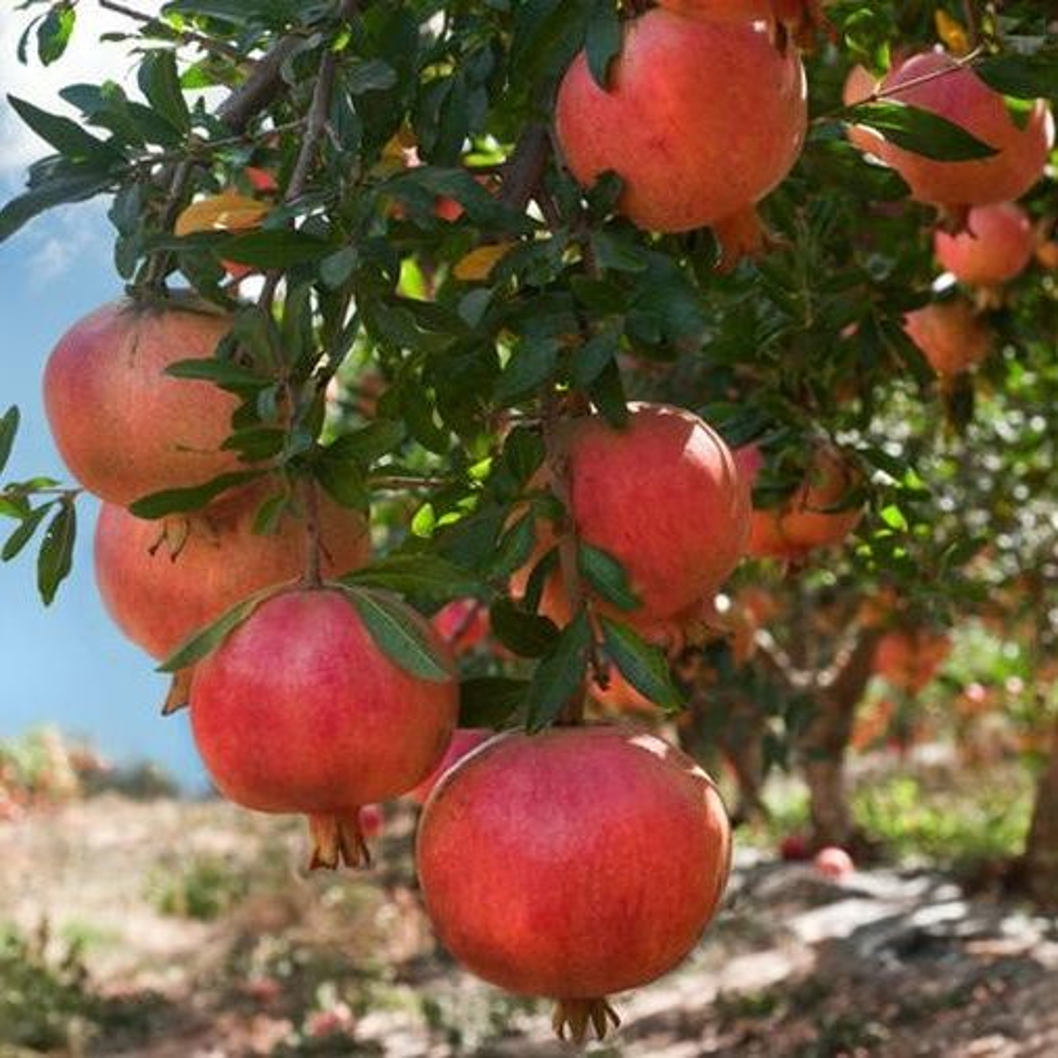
Query: I need the width of the ripe pomegranate located at (576, 864).
A. 92 mm
B. 197 mm
Result: A
Query: Depth comparison between the ripe pomegranate located at (576, 864) and the green leaf located at (918, 130): which is farther?
A. the green leaf
B. the ripe pomegranate
Result: A
Query: What is the real-world size of the green leaf located at (918, 130) at its longest?
A. 113 mm
B. 56 mm
Result: B
Query: What's the grasp width for the green leaf located at (918, 130), in mm? A rough figure will do.
Result: 16 mm
Query: Give the 3D distance separating the green leaf located at (918, 130) and the ripe pomegranate located at (576, 864).
A. 346 mm
B. 227 mm
Result: A
